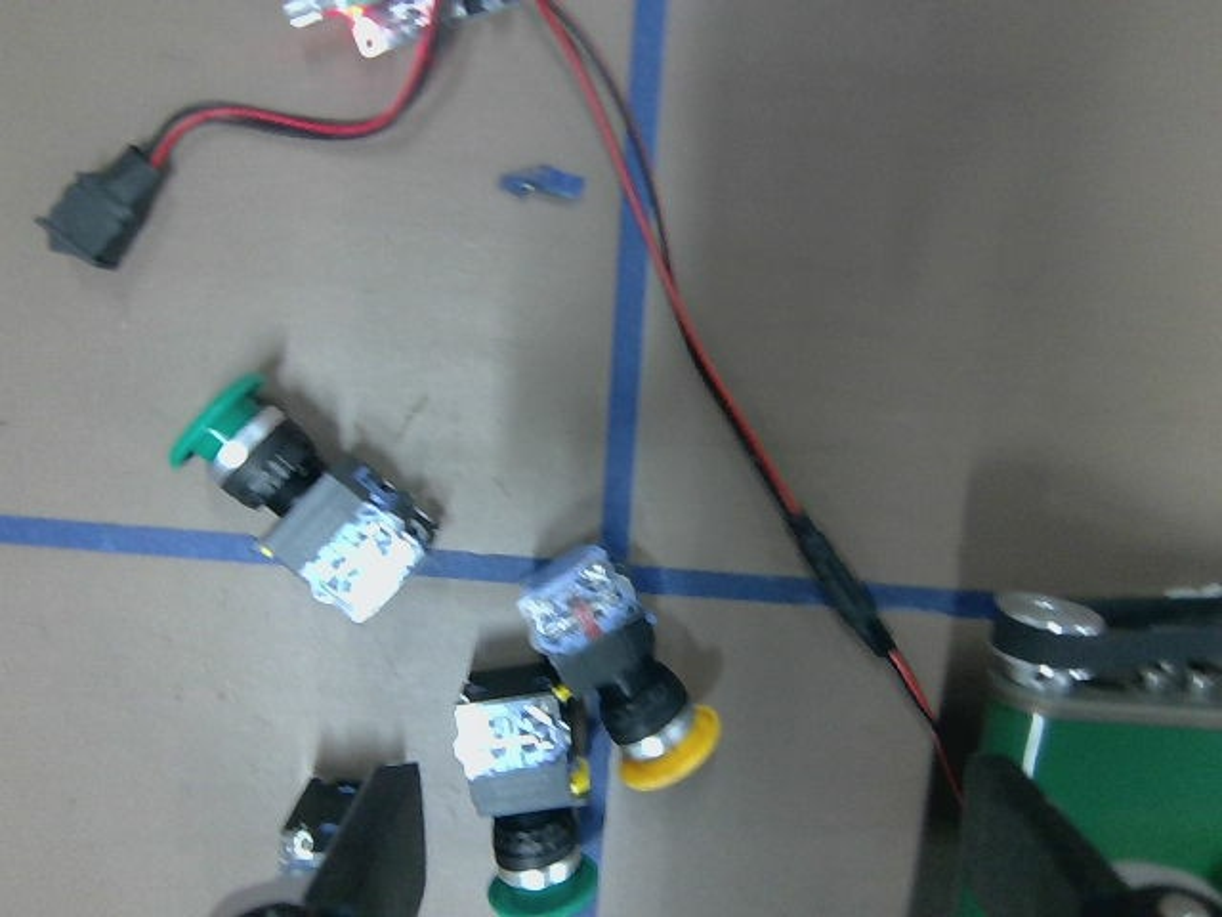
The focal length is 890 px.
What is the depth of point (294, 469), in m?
0.27
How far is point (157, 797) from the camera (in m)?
0.32
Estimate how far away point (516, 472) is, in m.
0.30
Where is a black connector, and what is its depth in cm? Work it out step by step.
Position in the image: (96, 220)
Endpoints: (68, 253), (150, 163)
Size in pixels = √((150 − 68)² + (253 − 163)²) = 122 px
Actual size ≈ 3.7 cm
Depth = focal length × actual size / size in pixels = 890 × 3.7 / 122 = 27.0 cm
